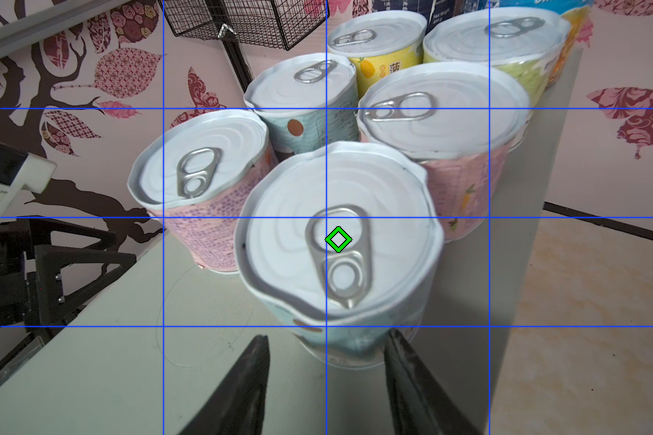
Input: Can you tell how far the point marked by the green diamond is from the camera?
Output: The camera sees the point marked by the green diamond at a depth of 8.3 centimetres.
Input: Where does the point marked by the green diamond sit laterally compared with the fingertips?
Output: Measured sideways from the fingers, the position of the point marked by the green diamond is 0.5 centimetres right.
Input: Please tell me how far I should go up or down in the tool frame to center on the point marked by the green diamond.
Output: The gripper's vertical error to the point marked by the green diamond, expressed in its own frame, is 4.0 centimetres up.
